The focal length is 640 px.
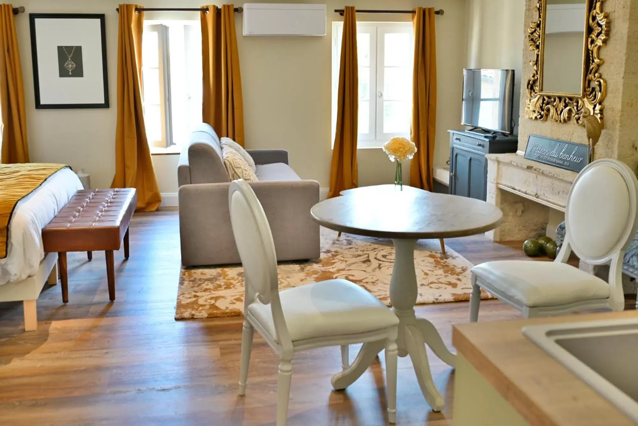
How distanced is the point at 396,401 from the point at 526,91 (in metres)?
3.25

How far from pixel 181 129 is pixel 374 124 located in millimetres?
2090

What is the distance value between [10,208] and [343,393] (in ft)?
6.35

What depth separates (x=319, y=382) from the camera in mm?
2738

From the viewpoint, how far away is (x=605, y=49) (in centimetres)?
395

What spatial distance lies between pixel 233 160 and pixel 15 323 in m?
1.76

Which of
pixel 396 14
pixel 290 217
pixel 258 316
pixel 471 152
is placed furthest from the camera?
pixel 396 14

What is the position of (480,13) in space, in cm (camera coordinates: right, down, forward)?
(163, -201, 640)

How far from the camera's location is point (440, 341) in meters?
2.80

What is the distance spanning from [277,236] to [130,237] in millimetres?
1582

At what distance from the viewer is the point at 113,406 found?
2551 millimetres

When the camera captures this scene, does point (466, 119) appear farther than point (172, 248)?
Yes

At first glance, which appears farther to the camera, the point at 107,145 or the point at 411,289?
the point at 107,145

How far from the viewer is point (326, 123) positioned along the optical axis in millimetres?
6777

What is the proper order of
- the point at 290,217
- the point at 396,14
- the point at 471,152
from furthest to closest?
the point at 396,14
the point at 471,152
the point at 290,217

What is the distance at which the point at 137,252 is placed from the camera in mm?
4863

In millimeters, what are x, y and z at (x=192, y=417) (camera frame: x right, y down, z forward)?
(-486, 787, 2449)

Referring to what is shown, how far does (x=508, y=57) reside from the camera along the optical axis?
19.0 ft

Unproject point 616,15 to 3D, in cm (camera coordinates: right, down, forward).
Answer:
(179, -119, 383)

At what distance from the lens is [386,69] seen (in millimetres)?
6910

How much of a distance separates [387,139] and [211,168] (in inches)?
124

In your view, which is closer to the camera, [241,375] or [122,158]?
[241,375]

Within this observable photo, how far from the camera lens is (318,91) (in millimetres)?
6691
